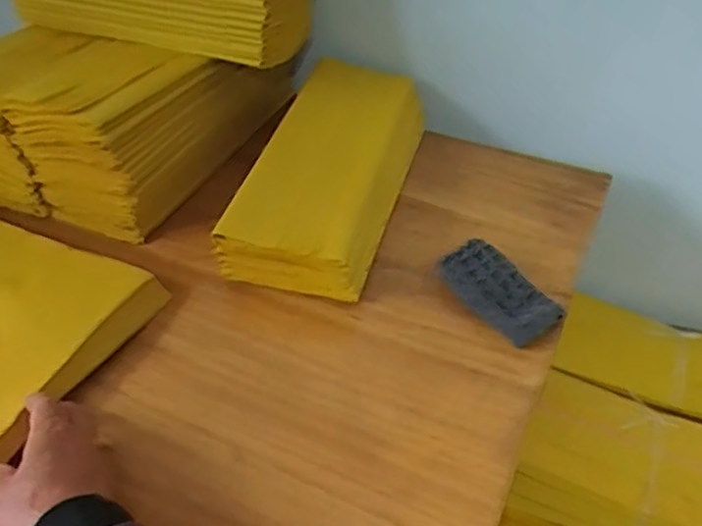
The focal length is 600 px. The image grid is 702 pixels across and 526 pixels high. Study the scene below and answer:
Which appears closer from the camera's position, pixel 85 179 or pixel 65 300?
pixel 65 300

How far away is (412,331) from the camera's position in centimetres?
51.9

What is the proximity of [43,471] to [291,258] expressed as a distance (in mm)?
237

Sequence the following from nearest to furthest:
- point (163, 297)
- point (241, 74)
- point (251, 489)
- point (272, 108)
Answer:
point (251, 489)
point (163, 297)
point (241, 74)
point (272, 108)

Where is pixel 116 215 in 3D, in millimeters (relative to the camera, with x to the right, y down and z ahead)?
(-230, -47, 594)

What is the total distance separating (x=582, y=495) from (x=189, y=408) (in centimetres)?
42.1

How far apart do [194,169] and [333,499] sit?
15.01 inches

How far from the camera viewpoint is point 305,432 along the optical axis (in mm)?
443

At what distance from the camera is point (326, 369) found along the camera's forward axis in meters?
0.489

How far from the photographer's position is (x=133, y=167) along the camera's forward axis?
21.86 inches

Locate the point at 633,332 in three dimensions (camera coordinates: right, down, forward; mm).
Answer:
(343, 84, 734)

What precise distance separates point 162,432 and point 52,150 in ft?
0.887

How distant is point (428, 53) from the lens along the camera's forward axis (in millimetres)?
811

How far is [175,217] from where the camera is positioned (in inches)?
25.06

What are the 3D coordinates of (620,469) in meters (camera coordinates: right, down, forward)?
(0.274, 0.210, 0.615)

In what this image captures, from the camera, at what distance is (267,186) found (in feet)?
1.805

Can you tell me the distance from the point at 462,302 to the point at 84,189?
363 millimetres

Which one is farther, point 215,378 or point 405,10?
point 405,10

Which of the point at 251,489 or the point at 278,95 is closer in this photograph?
the point at 251,489

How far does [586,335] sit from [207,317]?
469 mm

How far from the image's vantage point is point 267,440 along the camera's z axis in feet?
1.435

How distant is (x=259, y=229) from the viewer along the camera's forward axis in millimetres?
511

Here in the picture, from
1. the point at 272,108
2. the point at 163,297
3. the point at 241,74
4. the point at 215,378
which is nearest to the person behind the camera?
the point at 215,378
